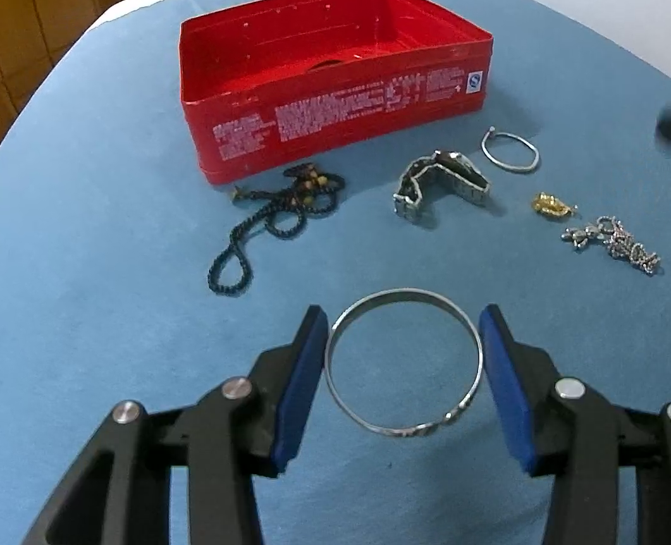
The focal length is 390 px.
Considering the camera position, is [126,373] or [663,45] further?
[663,45]

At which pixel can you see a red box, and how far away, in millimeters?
(338, 116), 257 millimeters

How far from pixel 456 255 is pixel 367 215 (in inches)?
2.37

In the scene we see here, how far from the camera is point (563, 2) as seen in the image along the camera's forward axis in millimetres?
541

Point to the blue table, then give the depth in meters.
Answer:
(86, 311), 0.210 meters

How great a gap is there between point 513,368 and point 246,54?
1.433ft

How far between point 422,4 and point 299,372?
390 millimetres

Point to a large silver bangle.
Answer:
[402,423]

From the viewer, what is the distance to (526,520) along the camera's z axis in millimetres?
124

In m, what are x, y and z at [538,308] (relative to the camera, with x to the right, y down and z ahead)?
(0.105, 0.022, 0.183)

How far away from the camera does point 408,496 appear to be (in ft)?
0.46

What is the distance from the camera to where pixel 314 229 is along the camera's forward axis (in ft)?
0.76

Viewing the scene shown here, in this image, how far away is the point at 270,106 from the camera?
23.3 centimetres

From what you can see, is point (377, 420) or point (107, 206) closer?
point (377, 420)

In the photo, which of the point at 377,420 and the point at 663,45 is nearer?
the point at 377,420

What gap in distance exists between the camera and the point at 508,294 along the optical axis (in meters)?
0.19

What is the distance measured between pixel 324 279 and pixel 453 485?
4.83 inches

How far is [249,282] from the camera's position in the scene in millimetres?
213

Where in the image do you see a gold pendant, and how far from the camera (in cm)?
(550, 205), 21.6 cm

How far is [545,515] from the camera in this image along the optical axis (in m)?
0.12

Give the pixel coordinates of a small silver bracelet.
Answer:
(508, 150)

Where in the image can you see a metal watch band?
(467,184)

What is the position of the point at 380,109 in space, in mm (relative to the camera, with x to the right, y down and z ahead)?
(31, -119, 264)
